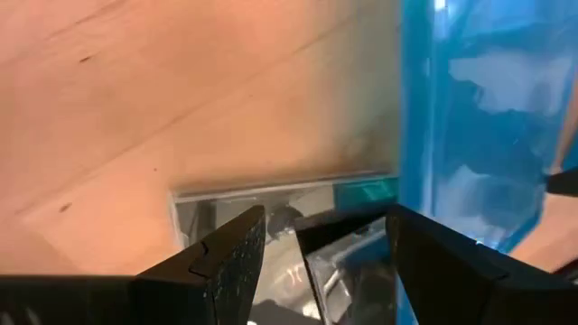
What's farther from the viewpoint: the surface at x=434, y=292 or the surface at x=538, y=48? Answer: the surface at x=538, y=48
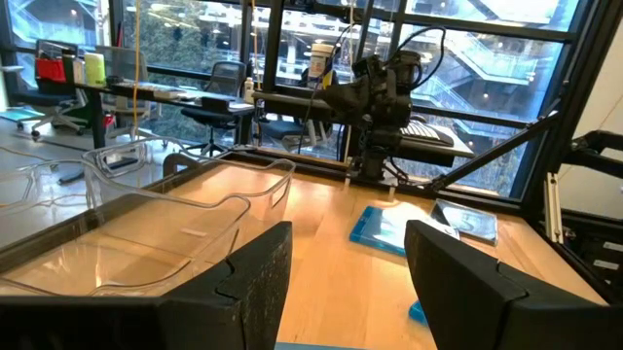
What's farther from the viewpoint: the surface at x=6, y=145 or the surface at x=601, y=101? Answer: the surface at x=6, y=145
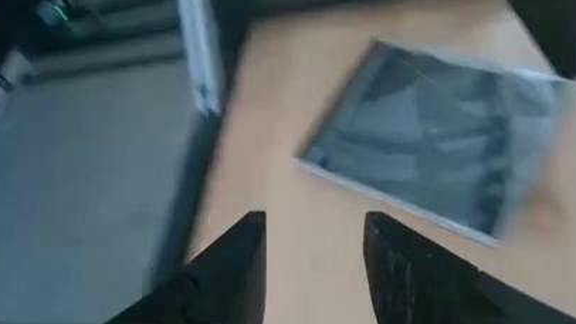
What's farther from the viewpoint: the surface at x=561, y=12 or the surface at x=56, y=186? Answer: the surface at x=56, y=186
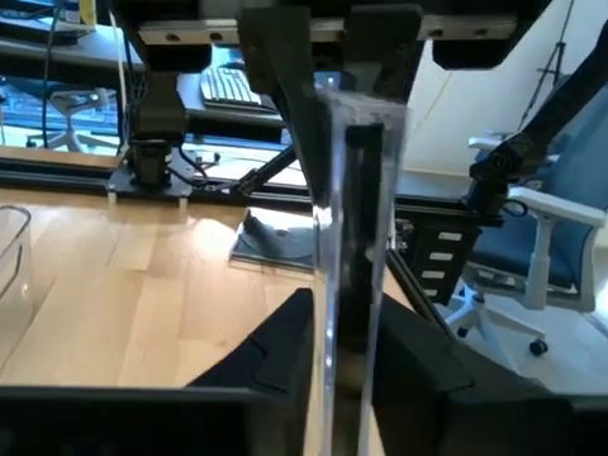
What's farther from the viewpoint: the surface at x=240, y=376 or the surface at x=333, y=394? Answer: the surface at x=333, y=394
